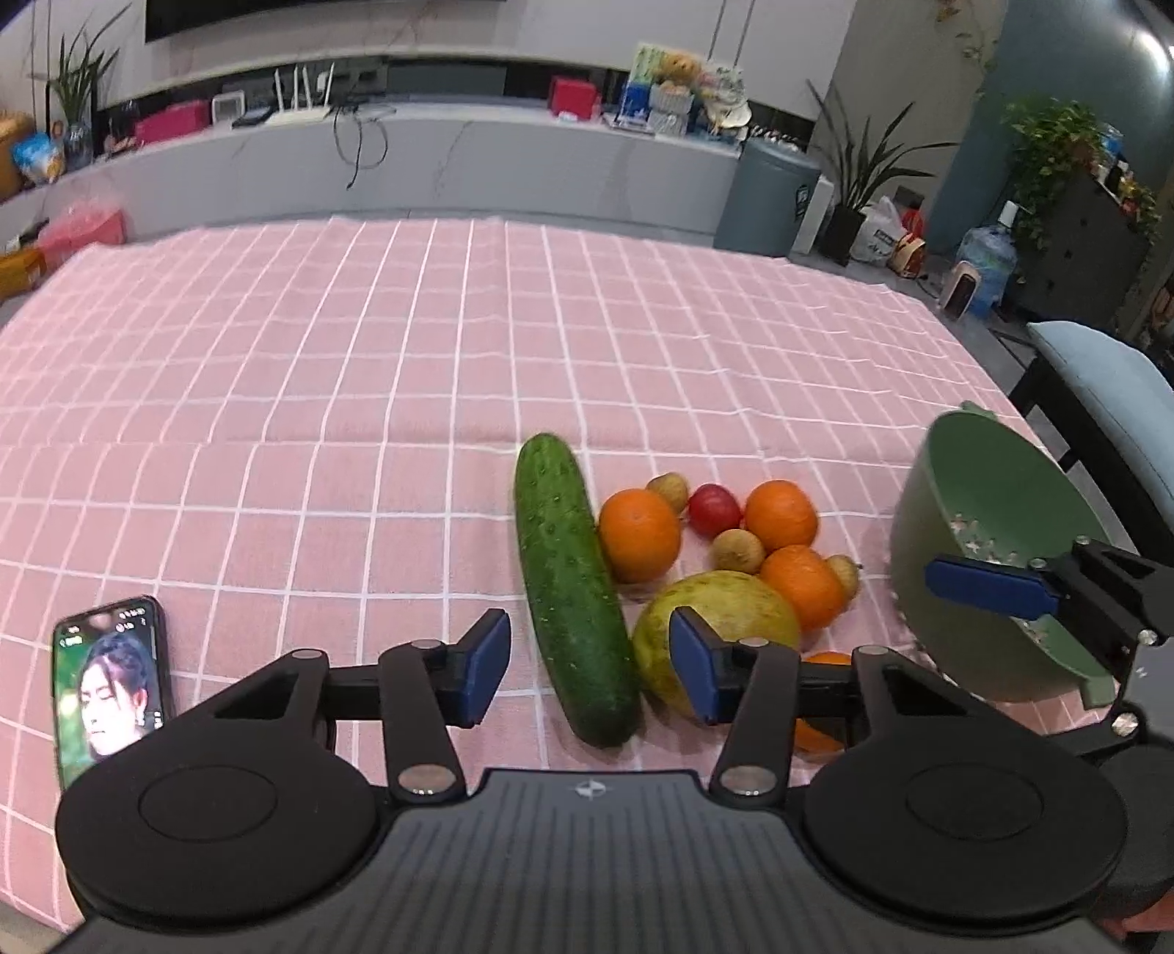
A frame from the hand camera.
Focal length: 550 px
(1) Ignore everything else; how wide is the cucumber? Report lengths in cm. Digits only.
Solution: 3.6
(2) How far would I have to move to get from the small red fruit @ (712, 508) to the colander @ (1005, 495) in a straight line? Report lengths in cm. Digits only.
Solution: 23.8
(3) Which lies at a shorter distance from the camera: the small red fruit @ (712, 508) or the large yellow-green fruit @ (740, 616)?
Solution: large yellow-green fruit
(4) When you look at this picture and think about how far things are from the camera, which would you say is nearer, the colander or the cucumber?
Solution: cucumber
